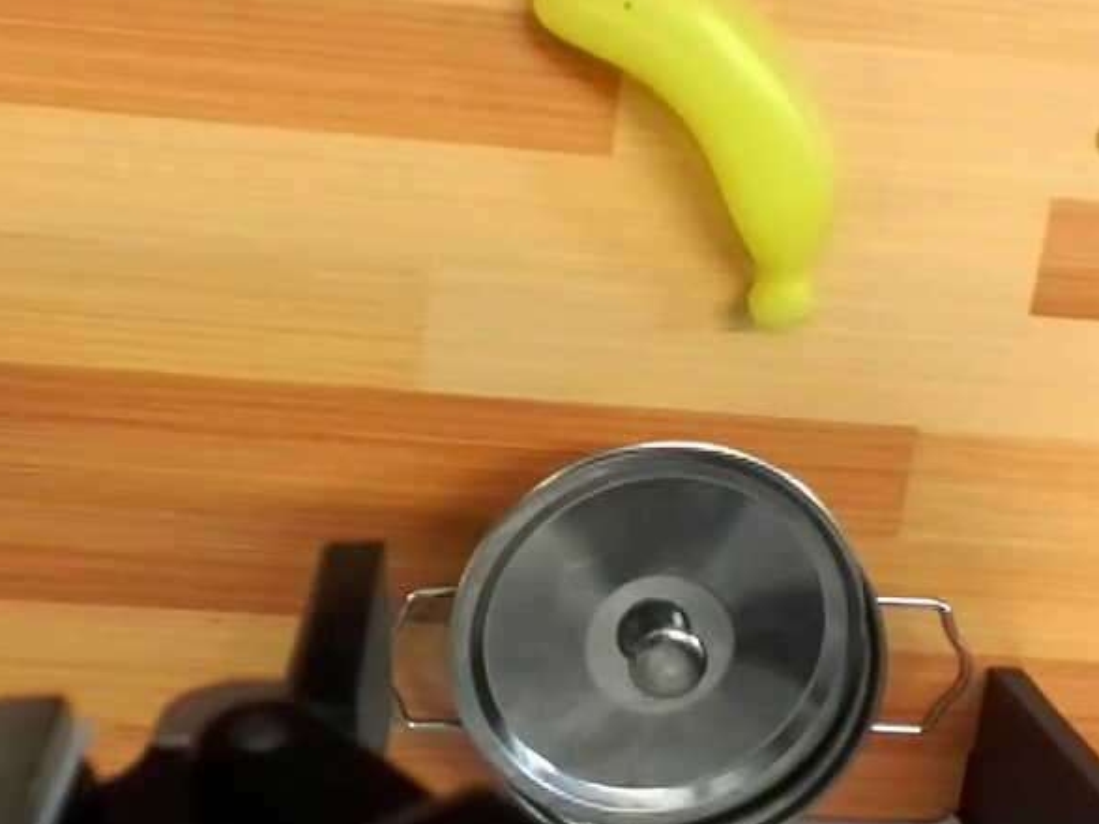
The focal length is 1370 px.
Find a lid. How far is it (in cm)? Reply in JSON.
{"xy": [661, 622], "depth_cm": 34.2}
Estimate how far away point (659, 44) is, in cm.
29.8
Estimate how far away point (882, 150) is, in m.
0.331
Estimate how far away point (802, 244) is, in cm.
31.0
